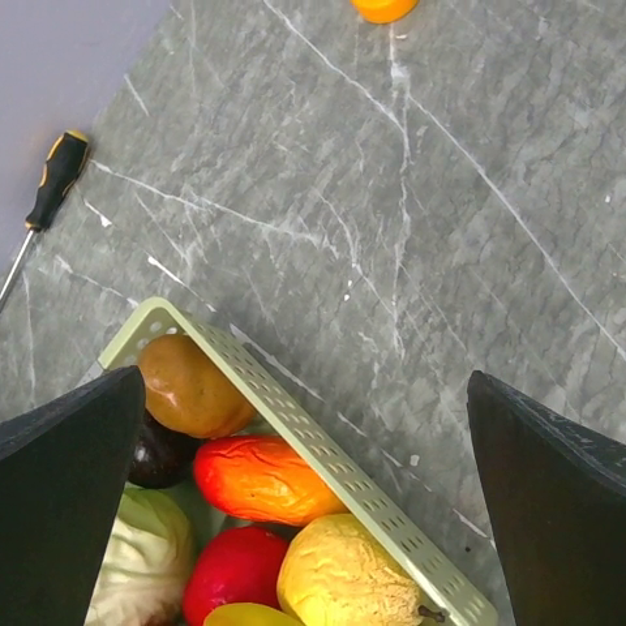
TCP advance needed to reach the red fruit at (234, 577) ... 0.7 cm
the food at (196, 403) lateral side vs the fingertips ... left
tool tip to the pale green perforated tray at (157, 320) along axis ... 15.1 cm
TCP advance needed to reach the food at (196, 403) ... 9.5 cm
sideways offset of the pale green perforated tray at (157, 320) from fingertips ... left by 10.8 cm
